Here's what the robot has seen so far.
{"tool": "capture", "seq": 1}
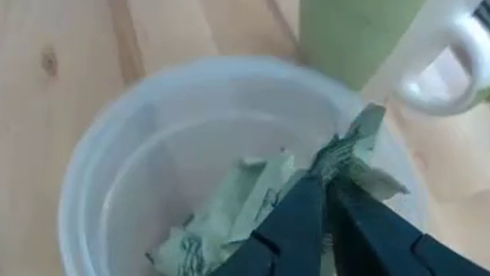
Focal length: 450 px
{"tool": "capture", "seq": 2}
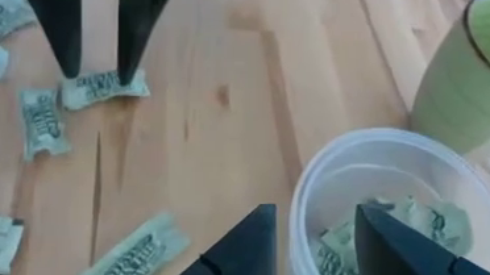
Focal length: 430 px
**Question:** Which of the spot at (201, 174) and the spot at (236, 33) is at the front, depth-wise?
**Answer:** the spot at (201, 174)

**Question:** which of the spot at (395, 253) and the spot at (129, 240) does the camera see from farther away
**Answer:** the spot at (129, 240)

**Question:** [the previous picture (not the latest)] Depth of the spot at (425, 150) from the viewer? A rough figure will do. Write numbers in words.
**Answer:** ten inches

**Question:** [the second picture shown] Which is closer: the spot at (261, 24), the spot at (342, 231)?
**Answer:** the spot at (342, 231)

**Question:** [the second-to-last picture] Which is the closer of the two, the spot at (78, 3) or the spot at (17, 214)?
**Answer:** the spot at (17, 214)

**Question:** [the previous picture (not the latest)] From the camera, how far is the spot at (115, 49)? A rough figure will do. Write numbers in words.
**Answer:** eleven inches

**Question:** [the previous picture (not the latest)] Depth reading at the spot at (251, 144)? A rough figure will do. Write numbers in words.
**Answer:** seven inches

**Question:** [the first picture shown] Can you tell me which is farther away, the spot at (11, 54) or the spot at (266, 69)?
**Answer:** the spot at (11, 54)

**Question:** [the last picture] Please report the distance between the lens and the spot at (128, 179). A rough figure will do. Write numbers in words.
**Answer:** eleven inches

